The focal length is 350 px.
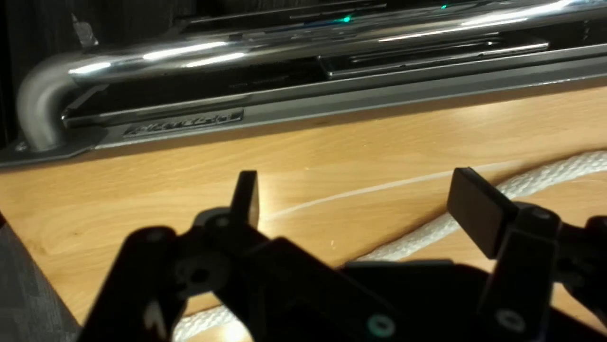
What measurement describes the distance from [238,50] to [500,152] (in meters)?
0.213

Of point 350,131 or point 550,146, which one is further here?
point 550,146

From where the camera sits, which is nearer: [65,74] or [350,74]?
[65,74]

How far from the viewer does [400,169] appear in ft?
0.895

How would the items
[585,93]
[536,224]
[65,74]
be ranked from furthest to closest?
[585,93], [65,74], [536,224]

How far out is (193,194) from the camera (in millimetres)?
262

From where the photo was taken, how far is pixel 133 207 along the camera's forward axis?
262mm

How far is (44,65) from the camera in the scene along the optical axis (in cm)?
23.7

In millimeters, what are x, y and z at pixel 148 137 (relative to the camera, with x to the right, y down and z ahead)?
(-117, -26, 260)

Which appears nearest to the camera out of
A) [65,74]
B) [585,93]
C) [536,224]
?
[536,224]

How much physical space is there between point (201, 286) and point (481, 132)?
238 millimetres

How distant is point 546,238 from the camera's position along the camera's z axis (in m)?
0.095

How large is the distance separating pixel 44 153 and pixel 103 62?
0.264 ft

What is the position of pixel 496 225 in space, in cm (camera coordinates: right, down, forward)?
(6.7, 1.9, 12.2)

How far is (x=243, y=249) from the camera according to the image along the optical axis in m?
0.096

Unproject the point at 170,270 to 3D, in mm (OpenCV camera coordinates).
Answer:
(-38, 28, 98)

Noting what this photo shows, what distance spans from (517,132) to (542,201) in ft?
0.242

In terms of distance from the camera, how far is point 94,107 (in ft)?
0.958

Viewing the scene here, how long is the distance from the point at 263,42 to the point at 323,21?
44 mm

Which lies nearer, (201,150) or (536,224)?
(536,224)

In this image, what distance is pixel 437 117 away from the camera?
0.834 ft

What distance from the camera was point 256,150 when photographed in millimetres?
250

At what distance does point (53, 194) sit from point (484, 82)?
1.104 feet
